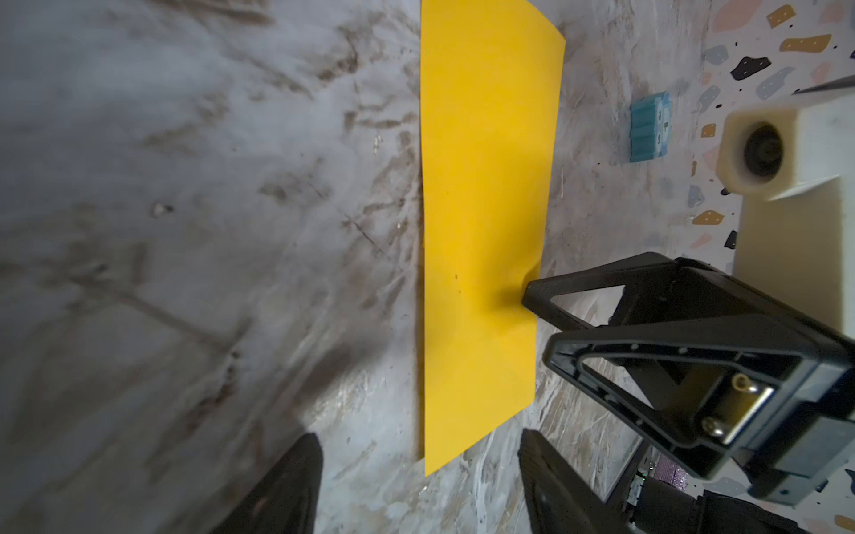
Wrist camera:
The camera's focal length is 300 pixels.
Prompt: Would shoving the small ribbed blue cube at (649, 127) rightward bring it closer to the middle of the picture?
A) no
B) yes
Response: A

Prompt: Suppose a half-photo thumbnail must exclude the small ribbed blue cube at (649, 127). Which half, left or right, should it show?
A) right
B) left
Response: B

